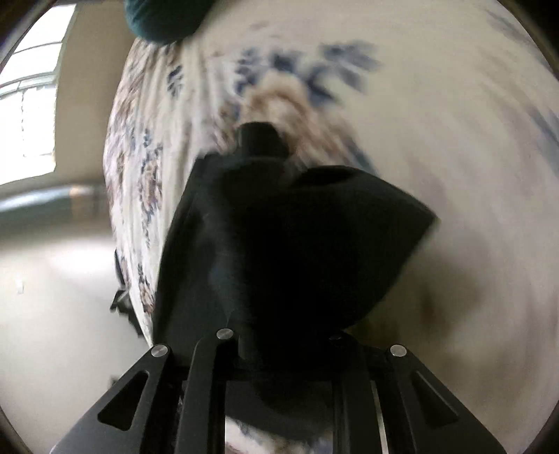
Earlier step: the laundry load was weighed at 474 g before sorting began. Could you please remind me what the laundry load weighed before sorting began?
474 g
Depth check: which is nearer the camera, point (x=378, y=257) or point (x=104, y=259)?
point (x=378, y=257)
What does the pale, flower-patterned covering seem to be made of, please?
It seems to be made of woven fabric, perhaps cotton.
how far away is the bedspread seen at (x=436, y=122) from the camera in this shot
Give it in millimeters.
~103mm
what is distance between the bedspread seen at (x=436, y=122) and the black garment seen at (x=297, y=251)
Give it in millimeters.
~139mm
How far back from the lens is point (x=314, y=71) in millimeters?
~148mm
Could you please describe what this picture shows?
A gripper is holding a bunched-up piece of dark cloth above a pale surface covered in fabric with a blue floral pattern, with a bright room visible on the left.
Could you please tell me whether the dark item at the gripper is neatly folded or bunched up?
Bunched up
